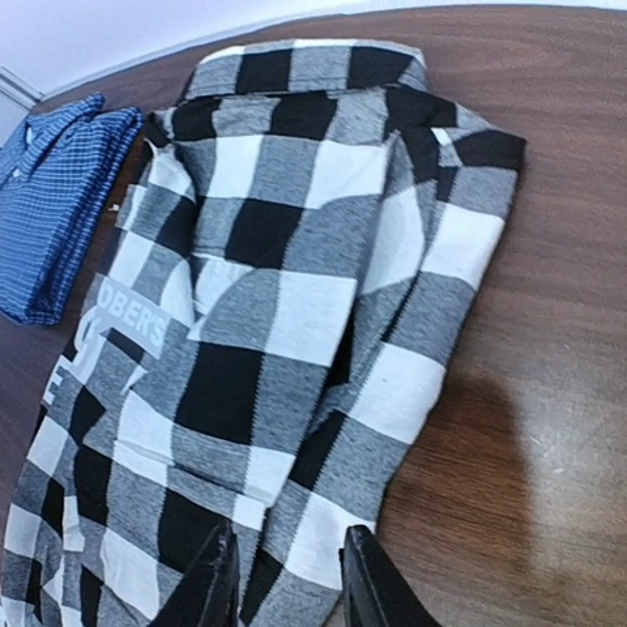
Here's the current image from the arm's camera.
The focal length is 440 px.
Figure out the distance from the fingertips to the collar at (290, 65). Distance from the fingertips to the collar at (290, 65): 25.0 cm.
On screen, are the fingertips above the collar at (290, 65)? No.
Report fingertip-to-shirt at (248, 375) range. Measured from the fingertips, the shirt at (248, 375) is 10.8 cm away.
